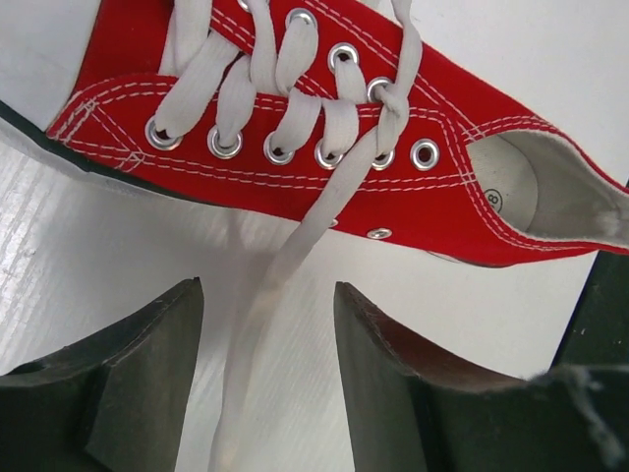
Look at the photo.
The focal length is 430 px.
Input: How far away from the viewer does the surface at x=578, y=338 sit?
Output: It's roughly 274 mm from the lens.
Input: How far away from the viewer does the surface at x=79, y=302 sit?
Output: It's roughly 145 mm from the lens.
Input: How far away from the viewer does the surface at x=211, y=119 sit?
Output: It's roughly 115 mm from the lens.
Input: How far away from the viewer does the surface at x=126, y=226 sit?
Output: It's roughly 150 mm from the lens.
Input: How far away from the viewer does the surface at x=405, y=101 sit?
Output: It's roughly 130 mm from the lens.
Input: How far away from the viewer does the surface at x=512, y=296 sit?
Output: It's roughly 244 mm from the lens.
